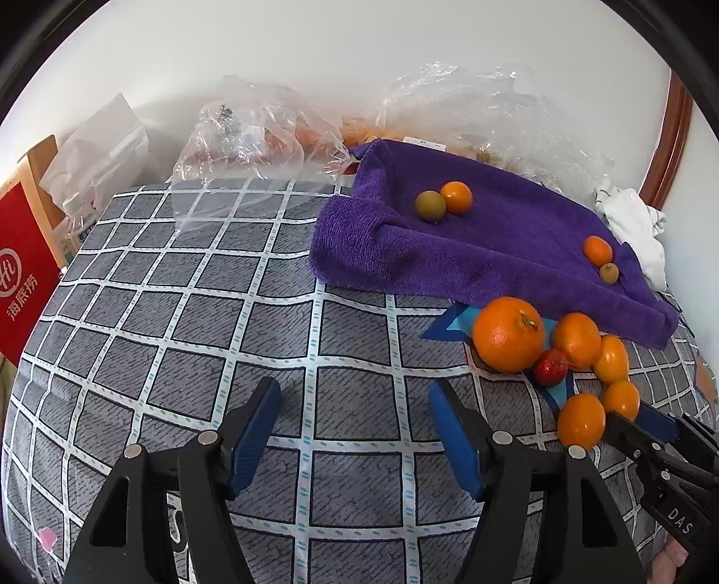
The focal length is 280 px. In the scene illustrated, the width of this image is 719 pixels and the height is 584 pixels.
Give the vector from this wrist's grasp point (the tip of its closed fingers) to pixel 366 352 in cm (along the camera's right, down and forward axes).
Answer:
(0.6, -1.5, 0.5)

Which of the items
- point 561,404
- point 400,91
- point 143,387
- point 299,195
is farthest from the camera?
point 400,91

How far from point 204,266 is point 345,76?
1.203ft

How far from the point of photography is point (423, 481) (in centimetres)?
9.7

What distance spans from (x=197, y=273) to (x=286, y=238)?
68mm

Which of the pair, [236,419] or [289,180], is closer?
[236,419]

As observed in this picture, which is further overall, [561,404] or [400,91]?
[400,91]

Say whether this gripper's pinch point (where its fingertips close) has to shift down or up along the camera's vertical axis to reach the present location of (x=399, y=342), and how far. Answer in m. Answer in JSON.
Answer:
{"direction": "up", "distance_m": 0.019}

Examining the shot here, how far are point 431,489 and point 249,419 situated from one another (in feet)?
0.255

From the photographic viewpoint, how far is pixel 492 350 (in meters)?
0.126

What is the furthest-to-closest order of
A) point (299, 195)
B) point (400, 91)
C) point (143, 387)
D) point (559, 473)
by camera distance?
point (400, 91) → point (299, 195) → point (143, 387) → point (559, 473)

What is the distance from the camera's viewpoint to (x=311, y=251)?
0.156 metres

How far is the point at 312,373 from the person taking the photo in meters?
0.124

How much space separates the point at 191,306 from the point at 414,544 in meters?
0.166

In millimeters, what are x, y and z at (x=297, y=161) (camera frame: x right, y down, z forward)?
(-56, -144, 232)

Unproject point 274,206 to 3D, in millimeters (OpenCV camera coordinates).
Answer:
(-67, -87, 210)

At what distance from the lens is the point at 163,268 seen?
0.159m

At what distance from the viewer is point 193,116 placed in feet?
1.087

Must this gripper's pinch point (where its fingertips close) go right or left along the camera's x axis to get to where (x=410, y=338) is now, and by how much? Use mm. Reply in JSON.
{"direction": "right", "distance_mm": 30}

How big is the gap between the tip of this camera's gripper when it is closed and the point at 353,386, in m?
0.009

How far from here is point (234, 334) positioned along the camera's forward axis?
13.6cm

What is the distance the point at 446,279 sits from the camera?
158 millimetres

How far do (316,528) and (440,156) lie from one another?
34.5 centimetres

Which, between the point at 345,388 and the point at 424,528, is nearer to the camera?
the point at 424,528

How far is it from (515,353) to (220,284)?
172 millimetres

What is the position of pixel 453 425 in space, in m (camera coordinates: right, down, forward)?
(0.034, 0.040, 0.086)

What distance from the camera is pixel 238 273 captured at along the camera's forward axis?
0.165 meters
